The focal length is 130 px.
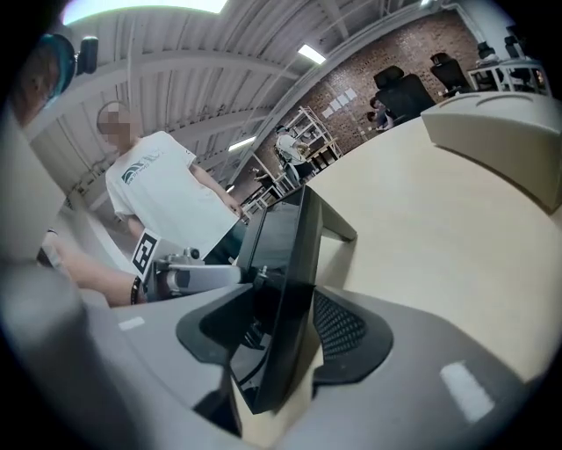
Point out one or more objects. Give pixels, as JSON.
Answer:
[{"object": "telephone", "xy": [294, 263]}]

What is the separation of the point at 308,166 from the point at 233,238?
7.357 feet

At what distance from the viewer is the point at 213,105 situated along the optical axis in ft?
6.766

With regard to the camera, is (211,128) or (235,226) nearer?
(235,226)

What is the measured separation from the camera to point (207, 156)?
3.871 meters

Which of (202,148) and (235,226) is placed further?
(202,148)

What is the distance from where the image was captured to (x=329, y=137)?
11.824 ft

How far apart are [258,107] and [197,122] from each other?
82.21 inches

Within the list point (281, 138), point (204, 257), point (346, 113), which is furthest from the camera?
point (346, 113)

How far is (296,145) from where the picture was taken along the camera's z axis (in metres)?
2.162

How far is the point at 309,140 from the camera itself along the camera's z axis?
3654mm

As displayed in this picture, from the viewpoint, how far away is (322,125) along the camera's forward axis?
11.358 ft

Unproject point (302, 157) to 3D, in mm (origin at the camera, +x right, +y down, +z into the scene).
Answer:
(329, -1175, 2310)

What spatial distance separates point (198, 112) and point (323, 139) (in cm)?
326.7

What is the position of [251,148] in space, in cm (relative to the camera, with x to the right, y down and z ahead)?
(-135.9, -299.5, 495.2)

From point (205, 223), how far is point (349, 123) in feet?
14.375

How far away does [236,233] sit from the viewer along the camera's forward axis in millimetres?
588

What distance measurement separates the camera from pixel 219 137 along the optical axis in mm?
3406
